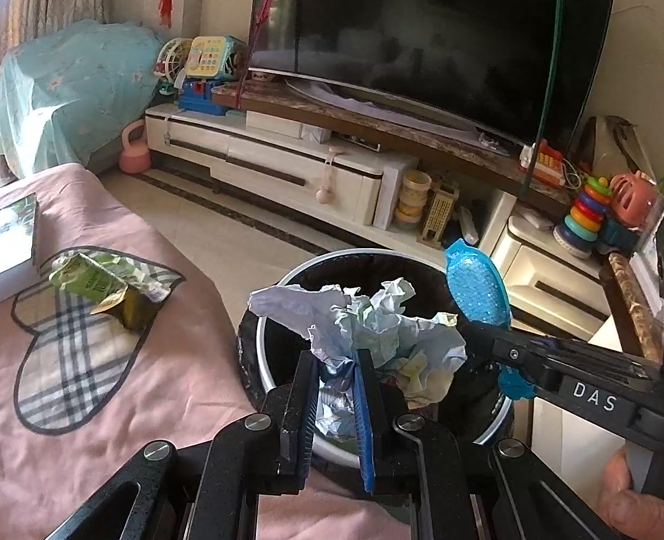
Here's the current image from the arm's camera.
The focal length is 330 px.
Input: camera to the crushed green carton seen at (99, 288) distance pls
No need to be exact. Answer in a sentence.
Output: The z-distance from the camera to the crushed green carton seen at (99, 288) is 231 mm.
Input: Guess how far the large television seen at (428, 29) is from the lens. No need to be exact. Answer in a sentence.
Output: The distance between the lens and the large television seen at (428, 29) is 820 mm.
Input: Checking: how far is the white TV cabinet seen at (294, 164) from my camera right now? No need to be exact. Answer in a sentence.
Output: Seen from the camera, the white TV cabinet seen at (294, 164) lies at a depth of 1065 mm.
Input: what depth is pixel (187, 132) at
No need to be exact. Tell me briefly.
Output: Measured from the camera, pixel (187, 132) is 1195 mm away.
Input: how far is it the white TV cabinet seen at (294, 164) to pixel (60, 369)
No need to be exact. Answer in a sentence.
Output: Pixel (60, 369) lies at a distance from the white TV cabinet seen at (294, 164) of about 979 mm.
